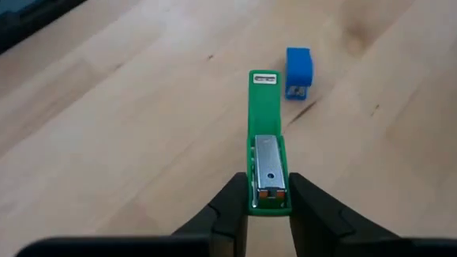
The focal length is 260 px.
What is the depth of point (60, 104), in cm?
19.6
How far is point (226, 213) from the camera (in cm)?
6.9
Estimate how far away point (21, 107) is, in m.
0.197
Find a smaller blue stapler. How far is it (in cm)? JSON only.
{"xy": [298, 63], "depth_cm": 17.6}
